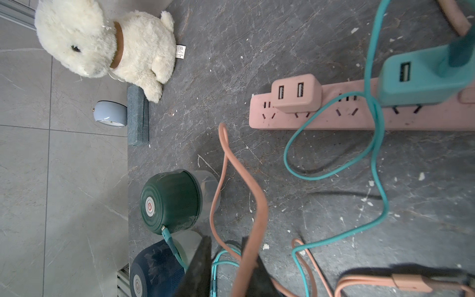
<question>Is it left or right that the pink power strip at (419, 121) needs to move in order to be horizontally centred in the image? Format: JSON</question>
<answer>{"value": "left"}</answer>
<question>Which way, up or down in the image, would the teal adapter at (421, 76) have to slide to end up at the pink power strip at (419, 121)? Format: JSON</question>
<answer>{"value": "down"}</answer>
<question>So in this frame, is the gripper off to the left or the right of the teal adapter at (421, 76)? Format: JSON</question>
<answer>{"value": "left"}</answer>
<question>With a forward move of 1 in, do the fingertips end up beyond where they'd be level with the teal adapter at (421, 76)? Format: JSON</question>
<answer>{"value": false}</answer>
